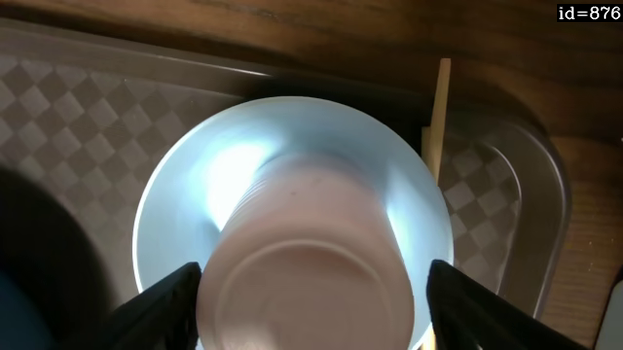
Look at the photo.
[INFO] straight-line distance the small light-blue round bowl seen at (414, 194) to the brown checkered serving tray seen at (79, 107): 16.7 cm.
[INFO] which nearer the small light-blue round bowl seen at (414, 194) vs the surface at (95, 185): The small light-blue round bowl seen at (414, 194).
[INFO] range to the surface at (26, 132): 16.1 cm.
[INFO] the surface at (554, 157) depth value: 15.5 cm.
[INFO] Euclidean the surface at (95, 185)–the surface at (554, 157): 23.3 cm.
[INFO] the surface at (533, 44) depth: 15.5 cm.
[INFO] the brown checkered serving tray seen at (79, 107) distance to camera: 15.8 cm.
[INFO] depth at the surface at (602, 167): 16.2 cm.
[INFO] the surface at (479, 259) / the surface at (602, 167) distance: 7.8 cm.
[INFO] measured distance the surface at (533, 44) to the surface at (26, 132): 26.0 cm.
